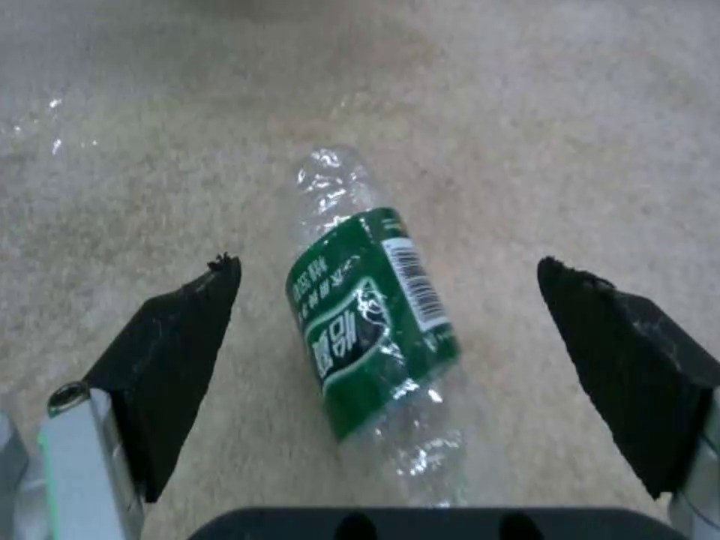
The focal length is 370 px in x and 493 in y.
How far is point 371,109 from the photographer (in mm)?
278

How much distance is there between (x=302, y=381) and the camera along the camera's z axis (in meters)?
0.181

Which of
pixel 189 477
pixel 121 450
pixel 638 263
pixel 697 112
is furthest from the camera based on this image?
pixel 697 112

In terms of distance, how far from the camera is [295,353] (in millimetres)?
186

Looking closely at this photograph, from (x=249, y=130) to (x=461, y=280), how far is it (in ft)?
0.527

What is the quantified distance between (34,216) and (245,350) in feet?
0.442

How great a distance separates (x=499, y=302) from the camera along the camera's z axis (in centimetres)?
21.6

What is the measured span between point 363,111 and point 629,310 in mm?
220

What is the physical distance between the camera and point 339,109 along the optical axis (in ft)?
0.896

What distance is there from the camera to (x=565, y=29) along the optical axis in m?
0.372

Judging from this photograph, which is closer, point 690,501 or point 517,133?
point 690,501

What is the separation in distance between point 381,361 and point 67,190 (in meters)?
0.205

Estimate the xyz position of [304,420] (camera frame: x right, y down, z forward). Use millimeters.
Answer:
(-27, 53, 172)

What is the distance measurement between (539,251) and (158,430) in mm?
228

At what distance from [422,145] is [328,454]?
176 mm

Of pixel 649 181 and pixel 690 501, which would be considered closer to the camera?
pixel 690 501

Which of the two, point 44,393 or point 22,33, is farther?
point 22,33

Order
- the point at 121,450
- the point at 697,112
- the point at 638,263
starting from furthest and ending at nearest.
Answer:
the point at 697,112 → the point at 638,263 → the point at 121,450

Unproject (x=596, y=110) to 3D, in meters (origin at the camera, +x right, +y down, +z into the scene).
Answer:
(0.206, -0.104, 0.317)

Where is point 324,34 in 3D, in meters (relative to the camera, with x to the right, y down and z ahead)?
(-0.031, -0.152, 0.314)

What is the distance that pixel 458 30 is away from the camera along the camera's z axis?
34.4 centimetres

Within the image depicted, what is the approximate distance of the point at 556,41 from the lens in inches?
14.13

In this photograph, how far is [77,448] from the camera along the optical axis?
6.1 centimetres
